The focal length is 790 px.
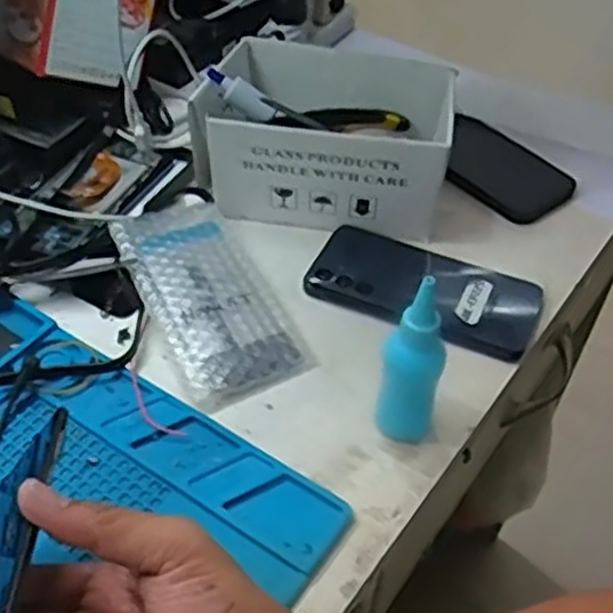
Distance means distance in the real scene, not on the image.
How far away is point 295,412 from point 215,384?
2.17 inches

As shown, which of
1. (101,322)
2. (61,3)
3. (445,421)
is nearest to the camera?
(445,421)

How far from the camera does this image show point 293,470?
0.474 metres

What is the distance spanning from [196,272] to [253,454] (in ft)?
0.506

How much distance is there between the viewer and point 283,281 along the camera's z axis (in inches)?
23.66

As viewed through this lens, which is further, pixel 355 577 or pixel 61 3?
pixel 61 3

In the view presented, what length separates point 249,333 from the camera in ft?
1.781

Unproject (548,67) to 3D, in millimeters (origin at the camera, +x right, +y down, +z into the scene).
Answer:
(410, -404, 1374)

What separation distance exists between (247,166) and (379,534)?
0.293m

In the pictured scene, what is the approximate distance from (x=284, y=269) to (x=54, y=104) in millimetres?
259

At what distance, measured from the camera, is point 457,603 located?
1216 mm

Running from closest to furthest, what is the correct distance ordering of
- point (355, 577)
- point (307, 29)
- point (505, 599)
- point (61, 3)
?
point (355, 577) → point (61, 3) → point (307, 29) → point (505, 599)

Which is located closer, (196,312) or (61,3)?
(196,312)

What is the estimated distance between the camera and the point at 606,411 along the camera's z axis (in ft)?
4.717

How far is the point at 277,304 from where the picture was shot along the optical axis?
1.863ft

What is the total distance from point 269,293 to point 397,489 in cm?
17.2

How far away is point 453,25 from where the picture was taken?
55.92 inches

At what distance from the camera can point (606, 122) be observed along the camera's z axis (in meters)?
0.734

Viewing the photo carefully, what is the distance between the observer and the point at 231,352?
53.2cm

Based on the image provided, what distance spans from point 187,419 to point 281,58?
12.68 inches

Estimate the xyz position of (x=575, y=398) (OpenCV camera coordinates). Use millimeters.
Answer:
(482, 166, 1437)

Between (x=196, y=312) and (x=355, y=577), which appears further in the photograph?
(x=196, y=312)

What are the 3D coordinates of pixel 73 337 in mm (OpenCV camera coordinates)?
(-161, 21, 541)
